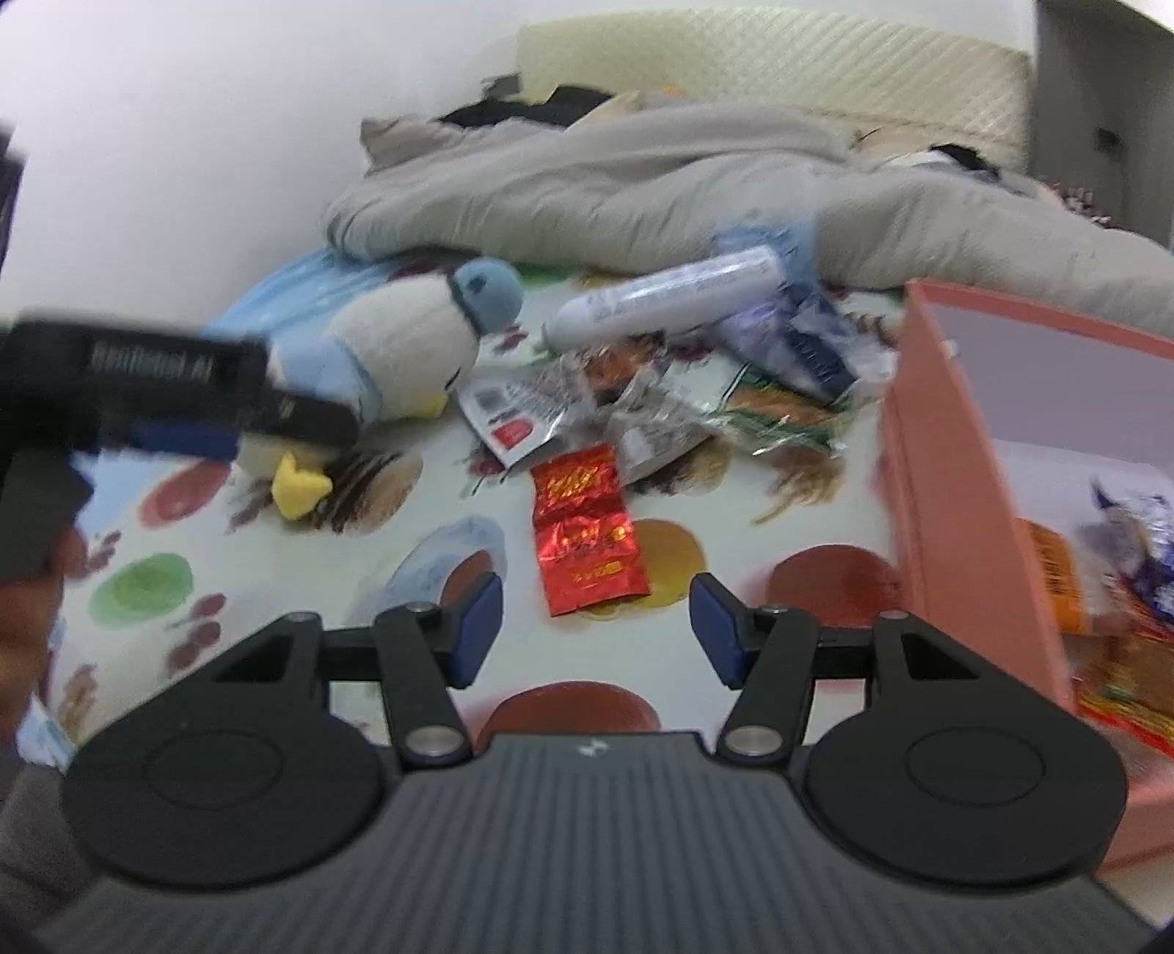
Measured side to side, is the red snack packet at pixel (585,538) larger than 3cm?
yes
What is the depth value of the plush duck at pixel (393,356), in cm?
That's 35.6cm.
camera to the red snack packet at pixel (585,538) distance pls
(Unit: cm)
Maybe 29.7cm.
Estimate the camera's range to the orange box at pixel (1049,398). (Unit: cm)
I'd say 30.2cm.
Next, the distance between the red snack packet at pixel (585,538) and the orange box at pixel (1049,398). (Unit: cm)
It's about 35.7cm.
